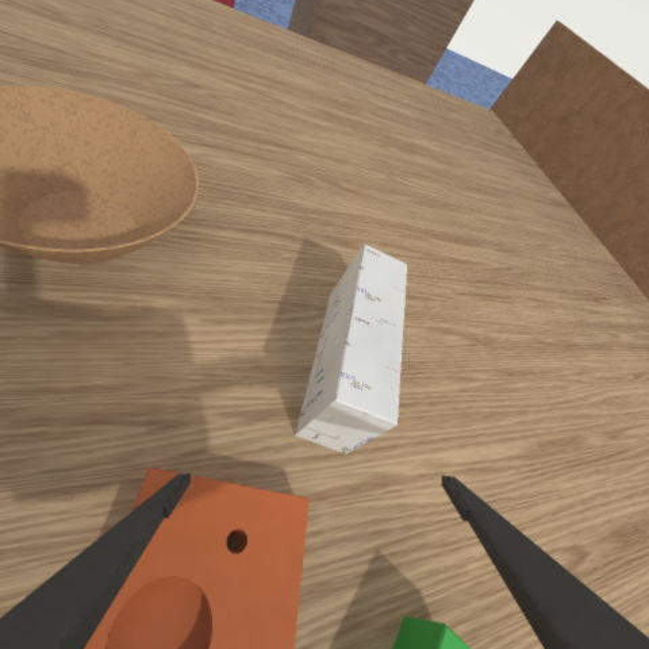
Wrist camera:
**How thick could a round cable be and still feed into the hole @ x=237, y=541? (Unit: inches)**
0.4

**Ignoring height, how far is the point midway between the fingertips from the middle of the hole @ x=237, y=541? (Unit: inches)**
1.2

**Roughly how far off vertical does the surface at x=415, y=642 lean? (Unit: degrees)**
0

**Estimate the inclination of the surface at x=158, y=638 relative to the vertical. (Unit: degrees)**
90

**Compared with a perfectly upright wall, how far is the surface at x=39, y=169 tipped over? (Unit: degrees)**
38

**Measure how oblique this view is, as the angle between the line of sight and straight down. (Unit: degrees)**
41

